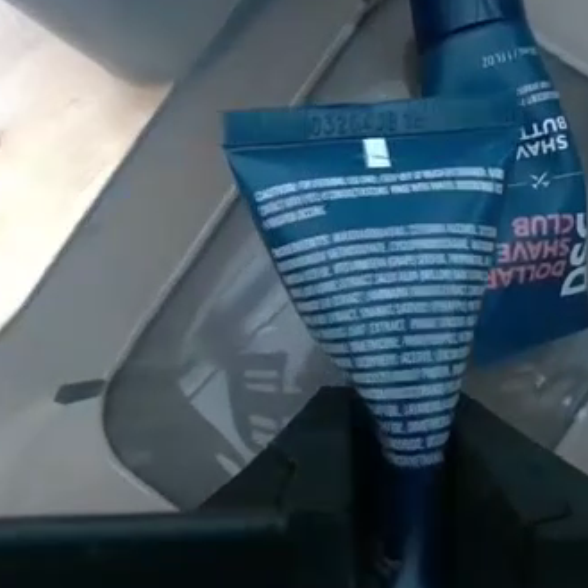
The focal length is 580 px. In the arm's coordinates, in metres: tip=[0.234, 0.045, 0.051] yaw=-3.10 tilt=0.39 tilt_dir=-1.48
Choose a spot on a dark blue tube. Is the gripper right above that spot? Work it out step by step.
Dark blue tube: at (376, 238)
Where the gripper would land: (388, 399)
Error right in the image ~ -0.004 m
Error up in the image ~ 0.025 m
Image right, in the arm's axes = (cos(yaw), sin(yaw)) = (cos(-3.10), sin(-3.10)) = (-0.999, -0.042)
Image up, in the arm's axes = (-sin(yaw), cos(yaw)) = (0.042, -0.999)
Move = error right * image right + error up * image up = -0.004 * (-0.999, -0.042) + 0.025 * (0.042, -0.999) = (0.005, -0.025) m
Target = tip + move = (0.234, 0.045) + (0.005, -0.025) = (0.239, 0.020) m
Length of the move = sqrt(0.005**2 + (-0.025)**2) = 0.025 m
Lined up (within 0.02 m)? 0.025 >= 0.02, so no
